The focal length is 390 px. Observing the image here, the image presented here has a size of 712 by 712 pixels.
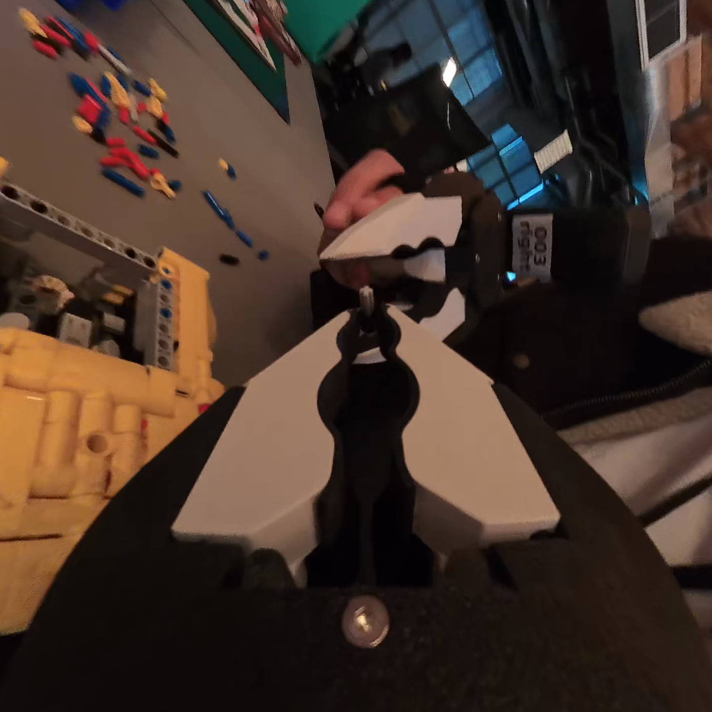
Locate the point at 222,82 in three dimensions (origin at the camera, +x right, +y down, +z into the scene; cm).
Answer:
(-15.9, -33.1, 47.8)

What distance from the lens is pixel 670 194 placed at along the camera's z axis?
402.1 cm

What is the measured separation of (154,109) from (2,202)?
224mm

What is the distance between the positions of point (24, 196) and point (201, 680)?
16.6 centimetres

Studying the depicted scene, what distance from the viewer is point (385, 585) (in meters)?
0.241

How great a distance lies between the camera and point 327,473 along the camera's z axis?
0.243 feet

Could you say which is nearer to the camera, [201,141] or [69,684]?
[69,684]

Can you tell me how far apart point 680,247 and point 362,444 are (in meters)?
0.355

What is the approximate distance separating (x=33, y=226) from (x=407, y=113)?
1315 millimetres

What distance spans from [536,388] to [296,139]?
537 millimetres

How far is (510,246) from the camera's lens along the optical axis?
259 mm

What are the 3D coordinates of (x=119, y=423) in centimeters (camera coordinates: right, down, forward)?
(-6.1, 1.8, 10.7)

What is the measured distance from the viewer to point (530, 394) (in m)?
0.340

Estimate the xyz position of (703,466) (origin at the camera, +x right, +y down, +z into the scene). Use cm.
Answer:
(25.4, 8.0, 27.5)

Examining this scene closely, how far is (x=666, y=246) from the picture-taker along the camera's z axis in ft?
1.192

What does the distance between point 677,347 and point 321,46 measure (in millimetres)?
1248

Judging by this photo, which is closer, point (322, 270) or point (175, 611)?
point (175, 611)

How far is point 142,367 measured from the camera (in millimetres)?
120

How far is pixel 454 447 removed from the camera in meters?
0.079

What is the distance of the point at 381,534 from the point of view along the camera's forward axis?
259 millimetres
